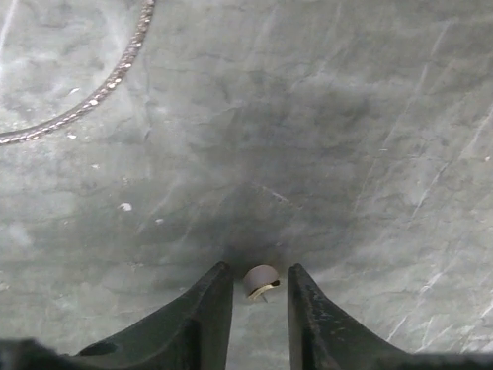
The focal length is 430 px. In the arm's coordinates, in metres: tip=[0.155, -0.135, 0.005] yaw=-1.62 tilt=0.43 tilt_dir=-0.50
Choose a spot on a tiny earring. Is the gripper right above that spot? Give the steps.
Tiny earring: at (260, 280)
Spot straight below the gripper: (258, 269)
Offset right in the image ≈ 0.000 m
Offset up in the image ≈ -0.004 m
Image right, in the arm's axes = (cos(yaw), sin(yaw)) = (cos(-1.62), sin(-1.62)) = (-0.049, -0.999)
Image up, in the arm's axes = (-sin(yaw), cos(yaw)) = (0.999, -0.049)
Move = offset right * image right + offset up * image up = 0.000 * (-0.049, -0.999) + (-0.004) * (0.999, -0.049) = (-0.004, 0.000) m
Target = tip + move = (0.155, -0.135) + (-0.004, 0.000) = (0.151, -0.135) m
Distance to move = sqrt((-0.004)^2 + 0.000^2) = 0.004 m
Lined up (within 0.02 m)? 0.004 < 0.02, so yes
